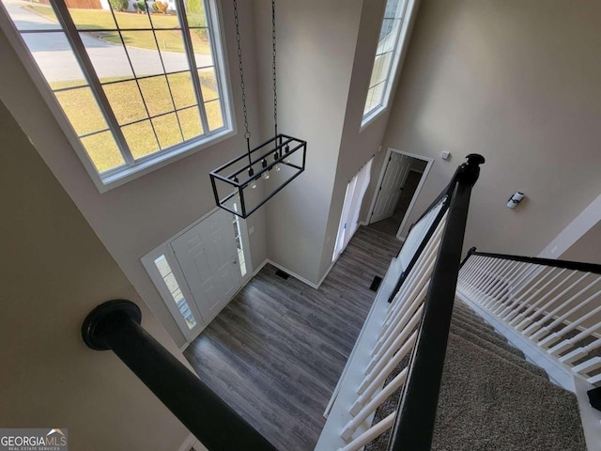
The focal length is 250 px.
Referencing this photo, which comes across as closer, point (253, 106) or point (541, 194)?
point (253, 106)

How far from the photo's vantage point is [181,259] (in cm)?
302

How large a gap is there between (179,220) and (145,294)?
89 cm

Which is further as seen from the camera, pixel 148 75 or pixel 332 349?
pixel 332 349

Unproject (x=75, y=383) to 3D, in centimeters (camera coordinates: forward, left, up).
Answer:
(70, 64, -45)

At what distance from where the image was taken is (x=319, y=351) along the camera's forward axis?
375 centimetres

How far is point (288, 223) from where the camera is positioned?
4.20 meters

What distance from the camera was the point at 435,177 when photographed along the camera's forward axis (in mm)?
4863

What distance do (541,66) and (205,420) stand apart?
16.8 ft

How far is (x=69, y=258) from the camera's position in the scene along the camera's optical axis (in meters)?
0.60

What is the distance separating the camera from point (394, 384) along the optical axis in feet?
2.59

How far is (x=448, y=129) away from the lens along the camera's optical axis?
4.31 meters

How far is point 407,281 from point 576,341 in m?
1.17

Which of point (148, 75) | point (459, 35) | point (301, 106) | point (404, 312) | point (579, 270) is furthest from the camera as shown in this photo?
point (459, 35)

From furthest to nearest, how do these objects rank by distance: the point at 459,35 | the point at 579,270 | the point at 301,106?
the point at 459,35 → the point at 301,106 → the point at 579,270

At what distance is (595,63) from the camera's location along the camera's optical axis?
306 cm

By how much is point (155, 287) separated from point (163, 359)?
275 cm

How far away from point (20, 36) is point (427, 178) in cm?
549

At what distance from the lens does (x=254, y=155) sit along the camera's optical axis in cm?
332

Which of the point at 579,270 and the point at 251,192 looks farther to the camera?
the point at 251,192

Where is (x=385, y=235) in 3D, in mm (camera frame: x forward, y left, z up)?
(5996, -2073, -240)

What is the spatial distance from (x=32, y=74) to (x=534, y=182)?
5895 millimetres

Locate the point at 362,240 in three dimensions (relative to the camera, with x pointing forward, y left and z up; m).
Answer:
(5.84, -1.46, -0.35)
